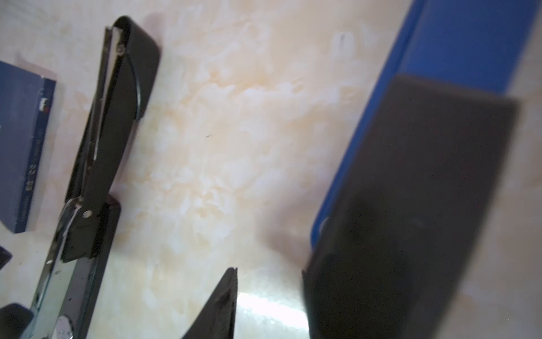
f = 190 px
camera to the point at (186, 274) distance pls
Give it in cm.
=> Along the camera's viewing axis, the point at (186, 274) is 14.0 centimeters out.
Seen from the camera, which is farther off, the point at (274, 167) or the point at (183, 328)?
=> Ranking the point at (274, 167) and the point at (183, 328) by depth, the farther comes out as the point at (183, 328).
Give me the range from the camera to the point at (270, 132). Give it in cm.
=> The distance between the lens and the point at (270, 132) is 11.9 centimeters.
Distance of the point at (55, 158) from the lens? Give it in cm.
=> The point at (55, 158) sits 22.1 centimeters from the camera.
